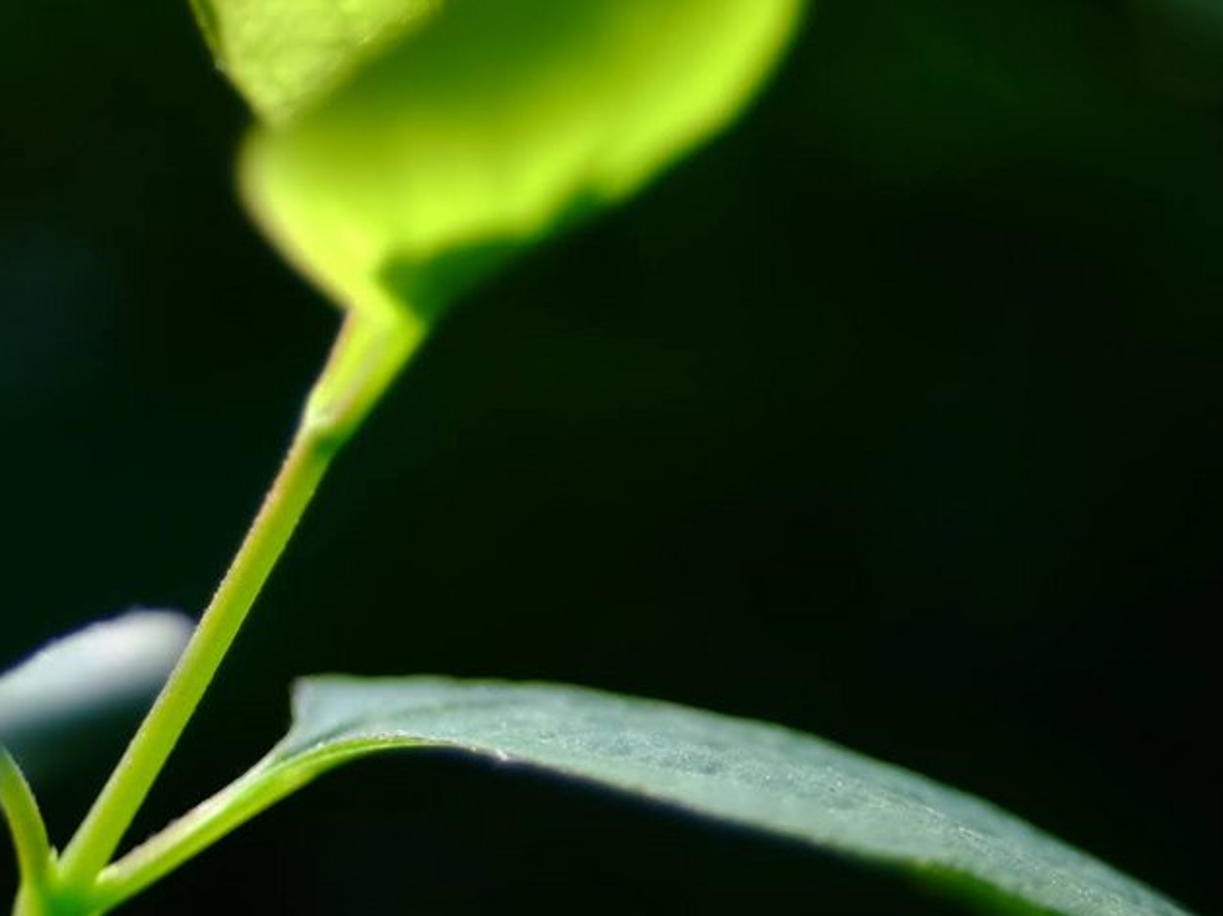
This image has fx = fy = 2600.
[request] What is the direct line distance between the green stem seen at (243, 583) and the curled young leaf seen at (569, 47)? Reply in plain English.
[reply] roughly 2.8 cm
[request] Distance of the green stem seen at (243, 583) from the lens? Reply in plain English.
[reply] The green stem seen at (243, 583) sits about 8.8 cm away.
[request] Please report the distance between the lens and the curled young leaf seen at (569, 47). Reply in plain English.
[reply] Looks like 6.7 cm.
